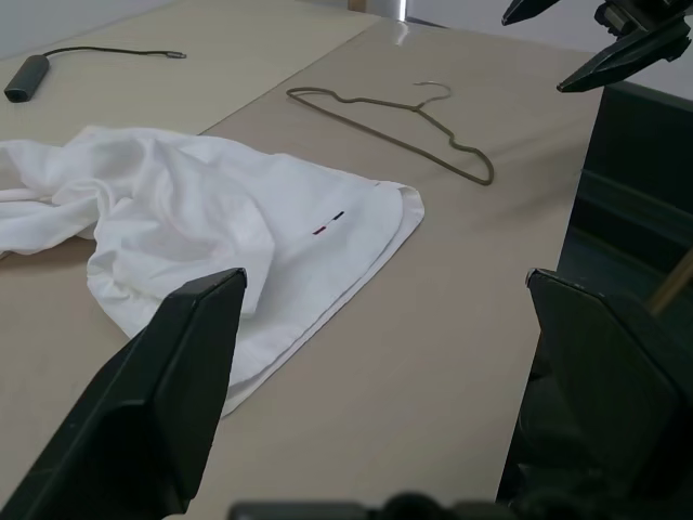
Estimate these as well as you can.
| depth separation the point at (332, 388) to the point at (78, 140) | 14.0 centimetres |
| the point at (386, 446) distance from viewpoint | 23.6 centimetres |
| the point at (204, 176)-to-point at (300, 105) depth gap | 14.6 centimetres |
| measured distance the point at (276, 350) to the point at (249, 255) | 8.6 centimetres |
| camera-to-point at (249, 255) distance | 33.0 centimetres |
